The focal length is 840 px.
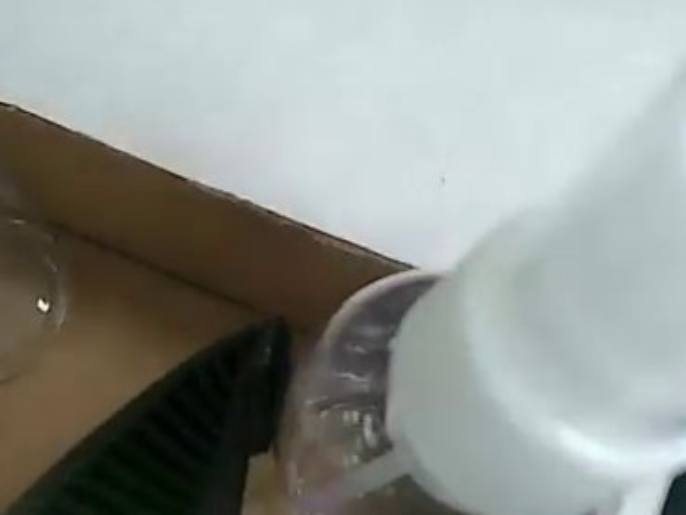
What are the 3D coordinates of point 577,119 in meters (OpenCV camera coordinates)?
(0.068, -0.040, 0.240)

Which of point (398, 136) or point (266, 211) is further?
point (398, 136)

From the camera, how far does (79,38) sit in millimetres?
244

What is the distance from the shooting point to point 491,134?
0.777 ft

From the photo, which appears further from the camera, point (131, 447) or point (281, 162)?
point (281, 162)

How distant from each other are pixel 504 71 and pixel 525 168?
0.03 metres

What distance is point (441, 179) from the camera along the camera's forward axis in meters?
0.23

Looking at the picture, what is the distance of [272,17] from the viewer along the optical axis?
25.1 centimetres

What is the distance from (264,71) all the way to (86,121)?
5.2cm

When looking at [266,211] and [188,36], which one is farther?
[188,36]

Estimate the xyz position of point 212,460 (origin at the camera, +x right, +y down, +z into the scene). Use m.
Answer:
(-0.016, 0.025, 0.103)

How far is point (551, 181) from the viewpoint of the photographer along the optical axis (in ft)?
0.76

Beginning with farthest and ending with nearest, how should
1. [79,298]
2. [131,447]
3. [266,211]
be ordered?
[79,298], [266,211], [131,447]

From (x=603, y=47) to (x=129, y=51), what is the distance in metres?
0.14

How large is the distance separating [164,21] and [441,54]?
0.08 meters

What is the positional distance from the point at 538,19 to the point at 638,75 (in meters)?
0.04

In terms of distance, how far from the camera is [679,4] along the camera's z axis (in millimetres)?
257

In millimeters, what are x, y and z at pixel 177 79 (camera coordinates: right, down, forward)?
(-47, -51, 240)

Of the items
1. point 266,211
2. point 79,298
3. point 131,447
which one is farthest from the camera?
point 79,298

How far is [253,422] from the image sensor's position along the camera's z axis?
0.387ft

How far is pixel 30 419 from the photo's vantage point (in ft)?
0.65

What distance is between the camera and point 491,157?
0.768 ft

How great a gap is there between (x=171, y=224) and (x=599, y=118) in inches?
5.18
